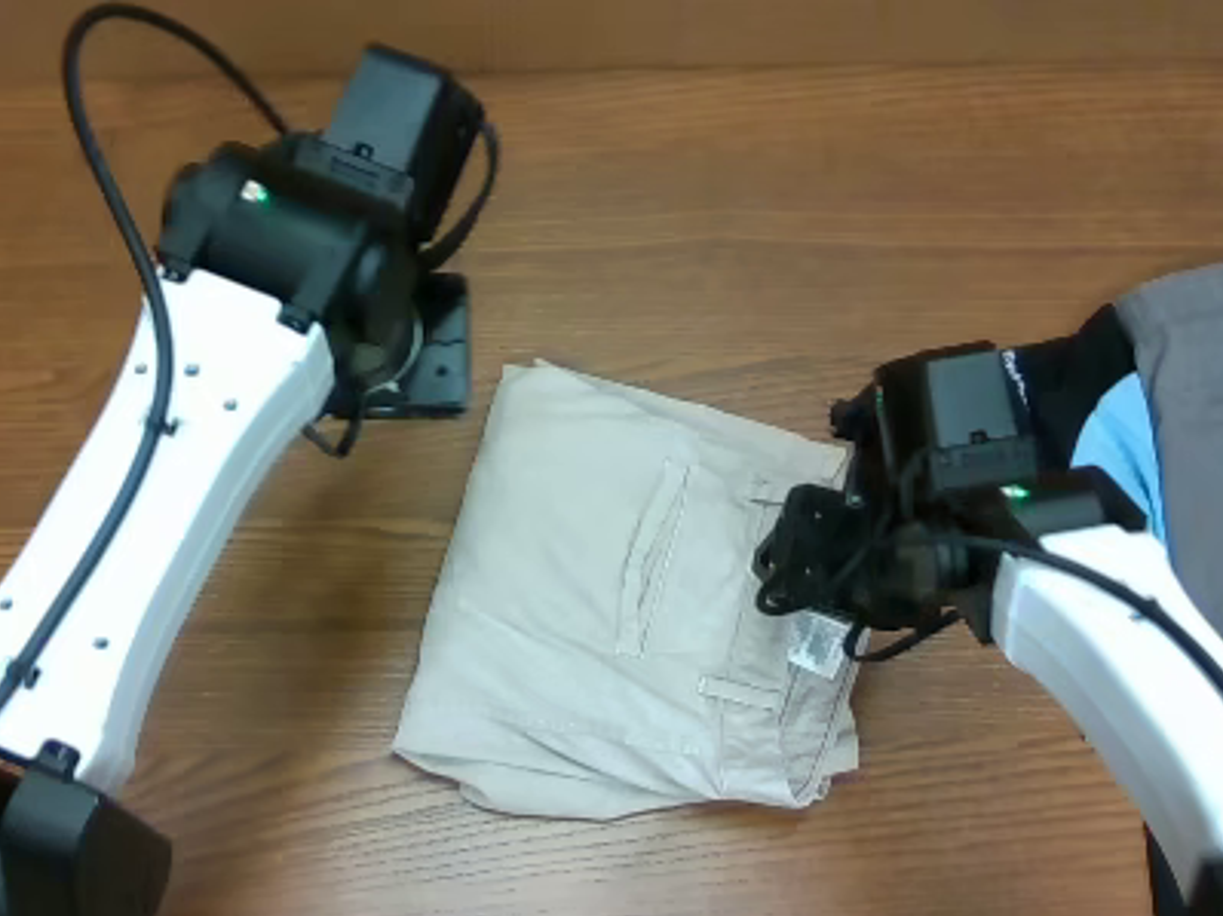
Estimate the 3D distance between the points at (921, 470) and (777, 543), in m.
0.161
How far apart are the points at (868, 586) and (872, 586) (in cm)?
0.3
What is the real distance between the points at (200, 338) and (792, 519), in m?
0.401
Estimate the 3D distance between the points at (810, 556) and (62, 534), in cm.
44.8
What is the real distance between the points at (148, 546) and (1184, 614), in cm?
39.2
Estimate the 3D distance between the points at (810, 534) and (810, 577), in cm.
2.4
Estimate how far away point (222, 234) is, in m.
0.493
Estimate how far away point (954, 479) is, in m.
0.664
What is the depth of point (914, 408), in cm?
68.7
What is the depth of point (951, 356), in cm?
66.6
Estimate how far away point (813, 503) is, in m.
0.774
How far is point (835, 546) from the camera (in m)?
0.767
